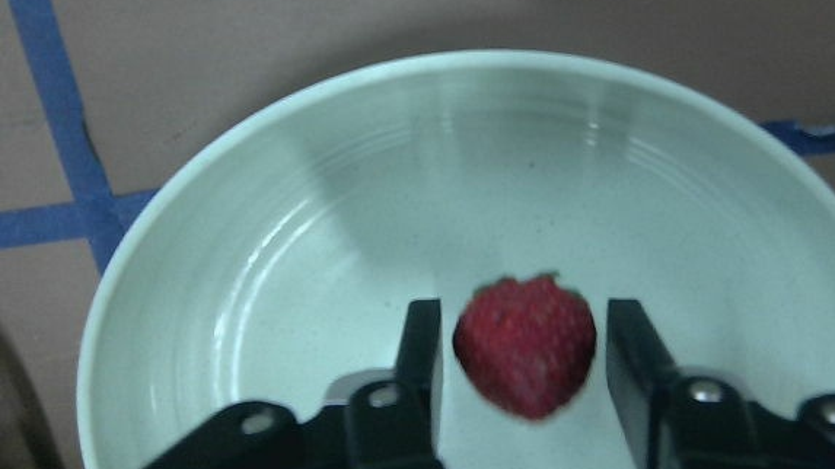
the strawberry depth value: 14 cm
the strawberry grip opening: 3 cm
